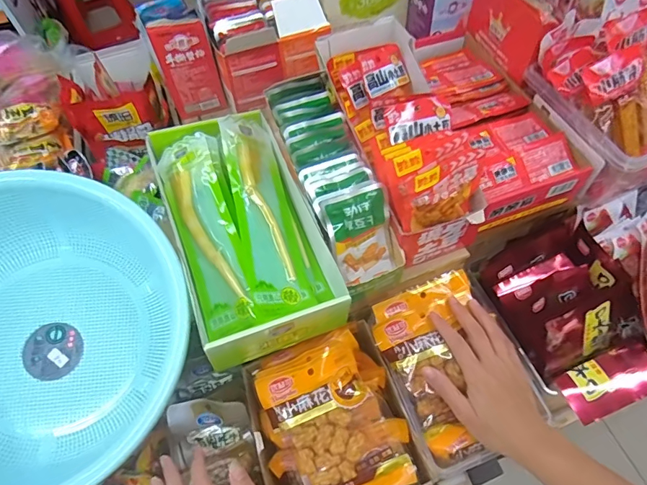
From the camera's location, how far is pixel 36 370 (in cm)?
49.1

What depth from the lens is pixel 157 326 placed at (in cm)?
52.1

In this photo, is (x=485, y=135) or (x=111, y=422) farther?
(x=485, y=135)

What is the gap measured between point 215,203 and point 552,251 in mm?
429

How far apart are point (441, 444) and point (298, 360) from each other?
0.604ft

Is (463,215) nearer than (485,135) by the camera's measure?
Yes

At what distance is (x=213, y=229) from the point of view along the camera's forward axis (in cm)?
49.6

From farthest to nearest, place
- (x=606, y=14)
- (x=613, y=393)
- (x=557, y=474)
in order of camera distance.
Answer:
(x=606, y=14), (x=613, y=393), (x=557, y=474)

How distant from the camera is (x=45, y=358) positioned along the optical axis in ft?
1.625

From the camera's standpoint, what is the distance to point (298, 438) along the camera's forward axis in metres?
0.458

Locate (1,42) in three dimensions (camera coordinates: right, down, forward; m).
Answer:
(-0.599, -0.371, 0.834)

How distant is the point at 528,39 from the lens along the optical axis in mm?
541

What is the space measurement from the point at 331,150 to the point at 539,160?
252 mm

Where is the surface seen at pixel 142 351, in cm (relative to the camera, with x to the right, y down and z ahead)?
(-21.1, 12.7, 51.3)

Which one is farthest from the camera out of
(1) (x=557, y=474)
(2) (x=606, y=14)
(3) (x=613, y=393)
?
(2) (x=606, y=14)

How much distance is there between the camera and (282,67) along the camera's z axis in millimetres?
593

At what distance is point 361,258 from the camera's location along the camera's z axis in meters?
0.479

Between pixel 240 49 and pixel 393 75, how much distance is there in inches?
7.60

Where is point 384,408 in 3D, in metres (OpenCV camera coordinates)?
(0.071, 0.194, 0.507)

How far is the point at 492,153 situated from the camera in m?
0.519

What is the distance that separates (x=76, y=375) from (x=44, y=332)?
0.064 m

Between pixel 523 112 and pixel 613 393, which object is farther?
pixel 523 112

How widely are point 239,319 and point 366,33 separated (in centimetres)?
36.5
